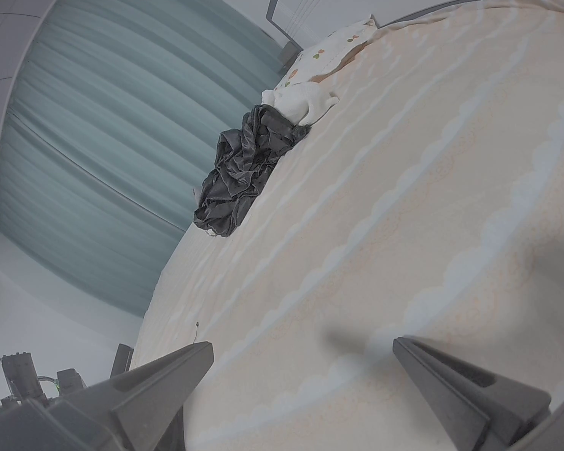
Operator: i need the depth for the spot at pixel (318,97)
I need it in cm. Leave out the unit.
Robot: 36.0
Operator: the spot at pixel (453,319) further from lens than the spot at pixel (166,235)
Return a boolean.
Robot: False
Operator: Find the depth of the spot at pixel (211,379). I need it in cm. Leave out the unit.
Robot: 18.9
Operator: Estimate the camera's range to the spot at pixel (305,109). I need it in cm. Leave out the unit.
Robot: 37.5
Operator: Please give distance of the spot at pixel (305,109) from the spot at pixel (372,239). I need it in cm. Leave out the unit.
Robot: 34.8
